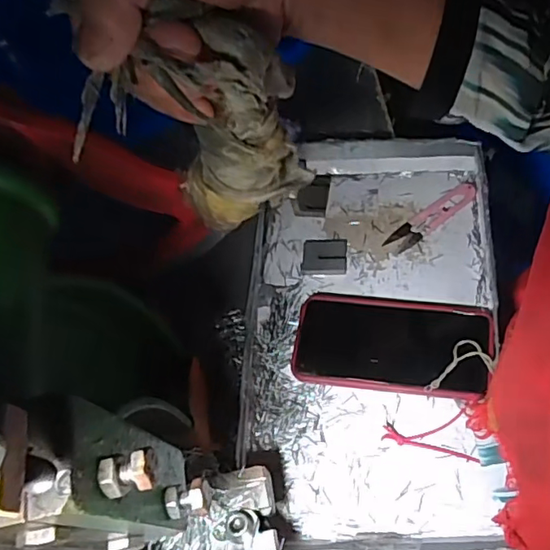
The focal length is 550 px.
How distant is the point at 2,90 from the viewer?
284 millimetres

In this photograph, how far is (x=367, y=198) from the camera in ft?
1.74

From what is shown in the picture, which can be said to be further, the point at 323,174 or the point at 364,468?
the point at 323,174

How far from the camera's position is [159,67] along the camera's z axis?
23.4 centimetres

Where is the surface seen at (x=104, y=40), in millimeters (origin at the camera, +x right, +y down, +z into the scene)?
(-57, -81, 223)

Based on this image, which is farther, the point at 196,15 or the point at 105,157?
the point at 105,157

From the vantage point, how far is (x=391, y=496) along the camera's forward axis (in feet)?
1.27

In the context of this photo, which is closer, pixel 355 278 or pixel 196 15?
pixel 196 15

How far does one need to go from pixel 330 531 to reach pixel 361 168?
1.097ft

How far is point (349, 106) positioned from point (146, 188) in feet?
0.93

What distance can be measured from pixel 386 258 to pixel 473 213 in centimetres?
9.7

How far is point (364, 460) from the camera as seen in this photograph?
0.41m

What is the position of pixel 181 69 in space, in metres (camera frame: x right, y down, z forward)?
(-0.033, -0.077, 0.234)

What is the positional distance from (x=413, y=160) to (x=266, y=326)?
0.703 feet

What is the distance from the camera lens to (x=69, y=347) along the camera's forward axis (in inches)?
13.44

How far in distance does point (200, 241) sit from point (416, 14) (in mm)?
184

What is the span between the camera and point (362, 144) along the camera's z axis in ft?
1.74

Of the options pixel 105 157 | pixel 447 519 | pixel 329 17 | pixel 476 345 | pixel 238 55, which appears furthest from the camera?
pixel 476 345

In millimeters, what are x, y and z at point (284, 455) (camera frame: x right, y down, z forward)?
(9, 141, 419)

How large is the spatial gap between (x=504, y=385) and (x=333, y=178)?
11.75 inches

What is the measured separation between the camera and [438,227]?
49.8cm

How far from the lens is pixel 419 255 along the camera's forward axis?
48.7 cm

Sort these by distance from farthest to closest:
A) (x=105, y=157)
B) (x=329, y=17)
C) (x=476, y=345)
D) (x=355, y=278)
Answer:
(x=355, y=278)
(x=476, y=345)
(x=105, y=157)
(x=329, y=17)
